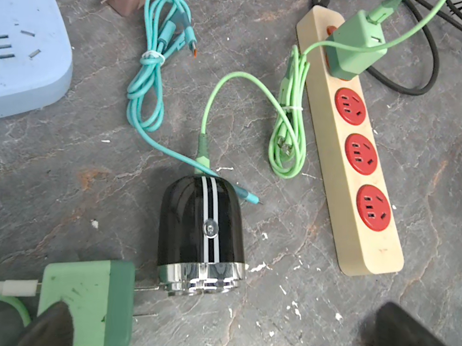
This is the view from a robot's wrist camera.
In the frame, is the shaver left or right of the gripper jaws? left
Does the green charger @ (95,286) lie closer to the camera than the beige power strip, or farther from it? closer
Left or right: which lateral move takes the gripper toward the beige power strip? right
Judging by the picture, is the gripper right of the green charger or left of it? right
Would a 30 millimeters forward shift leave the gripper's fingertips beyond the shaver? no
